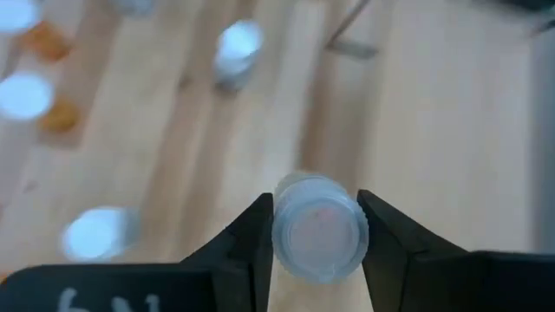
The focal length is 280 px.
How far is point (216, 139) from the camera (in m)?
0.38
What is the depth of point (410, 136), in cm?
44.9
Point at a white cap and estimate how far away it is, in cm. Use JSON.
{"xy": [26, 90], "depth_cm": 27.3}
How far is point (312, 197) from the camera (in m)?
0.09
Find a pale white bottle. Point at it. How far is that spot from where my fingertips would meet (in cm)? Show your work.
Where the fingertips would meet: at (307, 205), depth ≈ 10.9 cm
Pale white bottle: at (241, 38), depth ≈ 31.3 cm
Ahead = object depth − fingertip depth = 31.3 − 10.9 = 20.4 cm
Right of the fingertips ≈ -5.3 cm
Down from the fingertips ≈ -15.2 cm
Total distance = √(ahead² + right² + down²) = √(20.4² + (-5.3)² + (-15.2)²) = 26.0 cm
